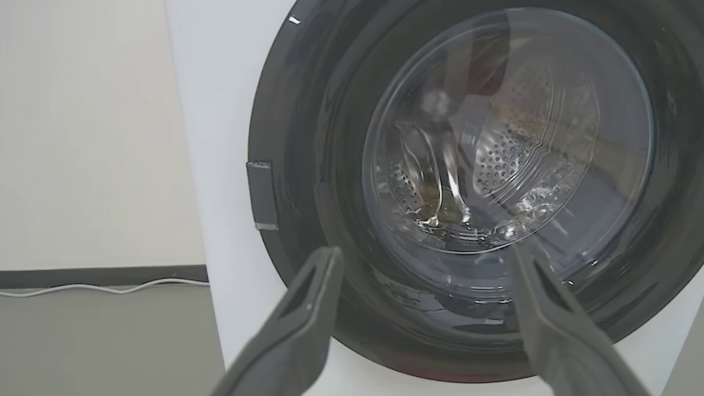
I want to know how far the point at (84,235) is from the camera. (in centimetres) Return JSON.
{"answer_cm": 102.5}
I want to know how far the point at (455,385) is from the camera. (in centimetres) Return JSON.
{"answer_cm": 48.1}
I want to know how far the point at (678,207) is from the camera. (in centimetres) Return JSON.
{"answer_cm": 36.3}
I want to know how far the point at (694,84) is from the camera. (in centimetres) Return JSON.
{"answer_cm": 31.9}
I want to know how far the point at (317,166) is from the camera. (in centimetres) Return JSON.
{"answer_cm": 36.6}
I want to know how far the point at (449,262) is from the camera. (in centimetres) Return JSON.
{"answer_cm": 43.0}
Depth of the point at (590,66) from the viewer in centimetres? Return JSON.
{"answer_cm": 34.9}
